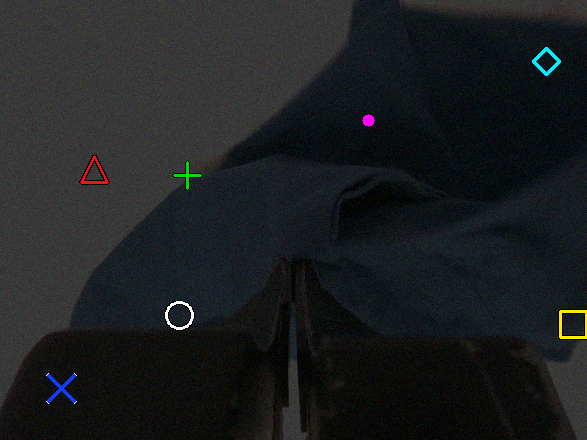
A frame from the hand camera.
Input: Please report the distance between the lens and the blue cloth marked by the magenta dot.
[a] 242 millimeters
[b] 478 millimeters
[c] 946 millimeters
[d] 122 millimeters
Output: a
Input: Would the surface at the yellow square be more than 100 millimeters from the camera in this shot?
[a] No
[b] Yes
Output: b
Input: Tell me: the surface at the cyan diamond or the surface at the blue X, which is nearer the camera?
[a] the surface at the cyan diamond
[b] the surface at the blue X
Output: b
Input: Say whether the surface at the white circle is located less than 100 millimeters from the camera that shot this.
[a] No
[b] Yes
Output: a
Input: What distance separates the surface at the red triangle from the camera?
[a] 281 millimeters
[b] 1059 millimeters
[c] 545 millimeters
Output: a
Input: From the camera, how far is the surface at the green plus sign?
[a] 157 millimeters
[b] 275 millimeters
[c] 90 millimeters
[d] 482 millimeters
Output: b
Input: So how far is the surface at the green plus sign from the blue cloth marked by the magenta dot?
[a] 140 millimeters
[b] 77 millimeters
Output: a
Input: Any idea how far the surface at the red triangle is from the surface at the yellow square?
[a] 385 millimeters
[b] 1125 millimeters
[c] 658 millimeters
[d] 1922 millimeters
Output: a
